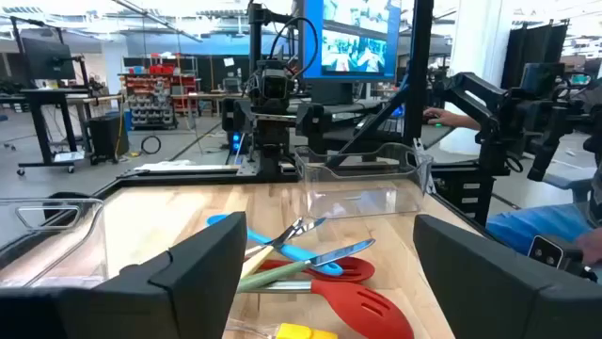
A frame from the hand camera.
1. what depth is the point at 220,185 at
about 72 cm
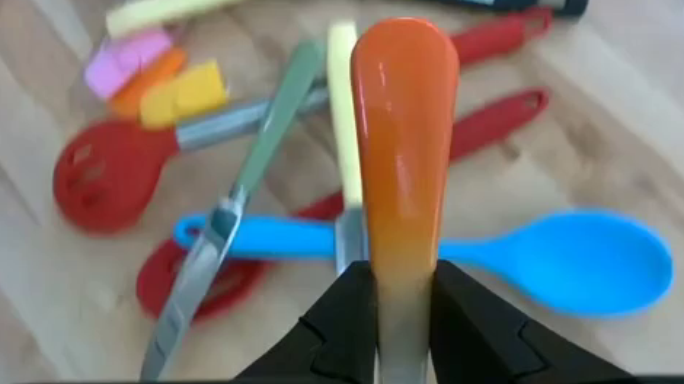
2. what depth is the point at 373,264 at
about 10 cm
